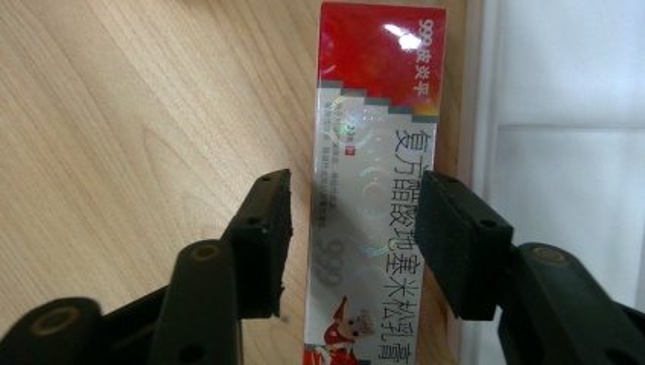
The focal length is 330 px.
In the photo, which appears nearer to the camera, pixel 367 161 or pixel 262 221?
pixel 262 221

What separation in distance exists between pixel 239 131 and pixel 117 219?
6.4 centimetres

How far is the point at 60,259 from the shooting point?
0.459ft

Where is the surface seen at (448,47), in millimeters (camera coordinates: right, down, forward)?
(48, -51, 126)

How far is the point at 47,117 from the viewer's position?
0.13 meters

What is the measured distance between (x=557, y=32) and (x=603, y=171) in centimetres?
5.7

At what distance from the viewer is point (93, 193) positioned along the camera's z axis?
5.38 inches

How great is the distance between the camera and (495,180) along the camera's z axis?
0.431 feet

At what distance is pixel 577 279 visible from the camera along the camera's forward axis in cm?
6.1

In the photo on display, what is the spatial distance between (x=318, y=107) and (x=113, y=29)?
0.300 feet

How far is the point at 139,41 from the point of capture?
0.13 m

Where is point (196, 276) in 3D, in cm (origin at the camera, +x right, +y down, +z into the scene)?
(-2.4, 1.8, 6.2)

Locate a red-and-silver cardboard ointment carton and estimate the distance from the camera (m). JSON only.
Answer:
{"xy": [376, 189], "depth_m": 0.110}

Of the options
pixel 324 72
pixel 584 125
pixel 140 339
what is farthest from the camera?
pixel 584 125

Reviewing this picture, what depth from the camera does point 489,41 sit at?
0.410 feet

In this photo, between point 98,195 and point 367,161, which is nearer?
point 367,161

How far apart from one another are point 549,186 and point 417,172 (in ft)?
0.21

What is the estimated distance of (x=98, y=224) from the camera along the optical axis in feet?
0.45
